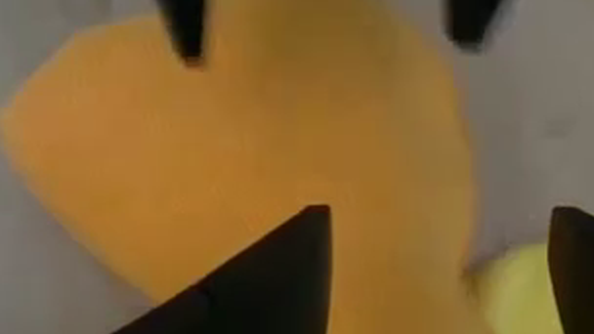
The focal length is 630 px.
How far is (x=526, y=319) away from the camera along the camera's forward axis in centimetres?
19.9

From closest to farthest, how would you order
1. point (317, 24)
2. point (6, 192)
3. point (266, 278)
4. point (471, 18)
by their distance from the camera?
point (266, 278) < point (471, 18) < point (6, 192) < point (317, 24)

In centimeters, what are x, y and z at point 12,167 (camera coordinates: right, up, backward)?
(-7.7, 0.0, -18.9)

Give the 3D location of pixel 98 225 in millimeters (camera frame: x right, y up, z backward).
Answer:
(-54, -16, -187)

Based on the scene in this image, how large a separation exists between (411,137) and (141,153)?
8.4 cm

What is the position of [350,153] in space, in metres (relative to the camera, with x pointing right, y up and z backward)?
(0.018, 0.005, -0.204)

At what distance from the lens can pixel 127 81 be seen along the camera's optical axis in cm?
19.7

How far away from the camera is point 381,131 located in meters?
0.207

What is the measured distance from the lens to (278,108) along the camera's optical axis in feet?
0.666

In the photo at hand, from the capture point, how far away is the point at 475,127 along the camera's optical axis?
0.726 feet

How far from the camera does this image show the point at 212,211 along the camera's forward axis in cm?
19.2

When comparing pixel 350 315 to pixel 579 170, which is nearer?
pixel 350 315

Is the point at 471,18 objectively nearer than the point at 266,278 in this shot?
No

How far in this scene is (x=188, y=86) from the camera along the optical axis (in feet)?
0.657

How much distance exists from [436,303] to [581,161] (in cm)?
8.4

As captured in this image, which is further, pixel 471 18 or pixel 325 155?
pixel 325 155

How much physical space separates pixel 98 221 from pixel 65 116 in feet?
0.105

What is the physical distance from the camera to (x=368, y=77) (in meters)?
0.211

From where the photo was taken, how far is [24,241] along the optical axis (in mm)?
185

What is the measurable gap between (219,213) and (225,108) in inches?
1.29

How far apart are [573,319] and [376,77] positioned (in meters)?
0.133

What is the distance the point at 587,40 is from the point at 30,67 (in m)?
0.201

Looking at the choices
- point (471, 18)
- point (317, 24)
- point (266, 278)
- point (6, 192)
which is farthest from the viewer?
point (317, 24)
